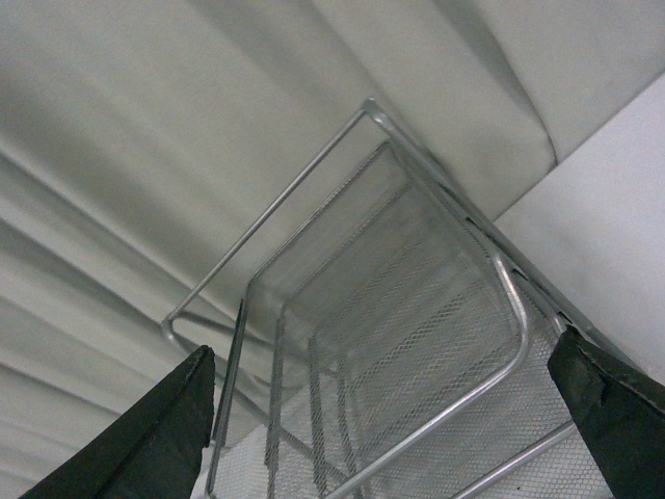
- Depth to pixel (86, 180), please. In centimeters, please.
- Around 44 centimeters
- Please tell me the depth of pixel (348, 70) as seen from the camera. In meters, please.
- Around 0.44 meters
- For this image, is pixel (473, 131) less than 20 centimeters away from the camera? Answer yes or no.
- No
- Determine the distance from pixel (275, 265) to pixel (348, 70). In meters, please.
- Around 0.27 meters
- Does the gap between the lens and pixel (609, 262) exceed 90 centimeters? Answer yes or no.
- No
